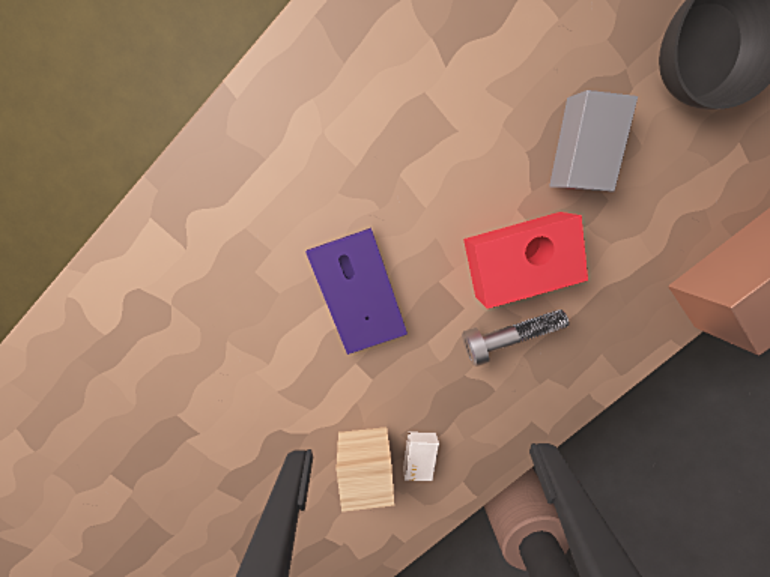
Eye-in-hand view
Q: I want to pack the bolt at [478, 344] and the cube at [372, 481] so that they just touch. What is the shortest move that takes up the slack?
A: 123 mm
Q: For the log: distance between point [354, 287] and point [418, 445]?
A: 193 mm
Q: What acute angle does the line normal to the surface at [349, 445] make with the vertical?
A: 90°
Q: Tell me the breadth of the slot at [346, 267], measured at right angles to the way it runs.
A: 10 mm
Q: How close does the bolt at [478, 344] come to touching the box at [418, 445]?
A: 102 mm
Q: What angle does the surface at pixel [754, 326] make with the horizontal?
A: 1°
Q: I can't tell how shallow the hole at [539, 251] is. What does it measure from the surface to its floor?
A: 28 mm
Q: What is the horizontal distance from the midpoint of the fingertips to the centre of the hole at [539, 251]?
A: 147 mm
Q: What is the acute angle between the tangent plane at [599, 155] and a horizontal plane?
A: 0°
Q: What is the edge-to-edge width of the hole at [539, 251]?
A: 27 mm
